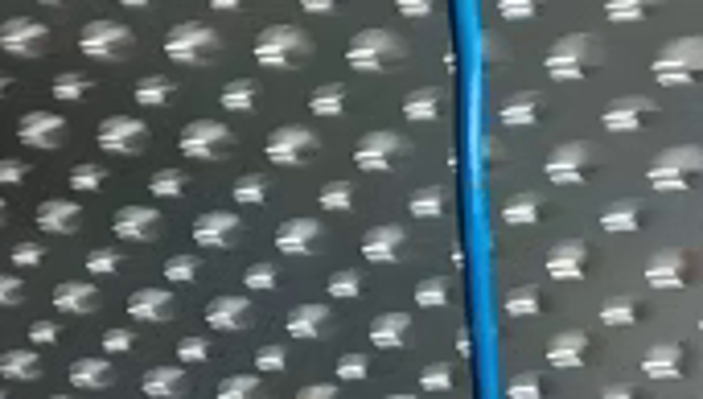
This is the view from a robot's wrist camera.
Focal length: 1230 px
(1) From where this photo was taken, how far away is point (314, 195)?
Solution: 10.2 in
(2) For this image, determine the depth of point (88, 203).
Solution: 11.2 in
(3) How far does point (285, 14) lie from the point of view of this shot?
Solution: 9.7 in
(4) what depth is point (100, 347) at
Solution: 11.8 in
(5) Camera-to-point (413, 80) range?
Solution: 9.5 in
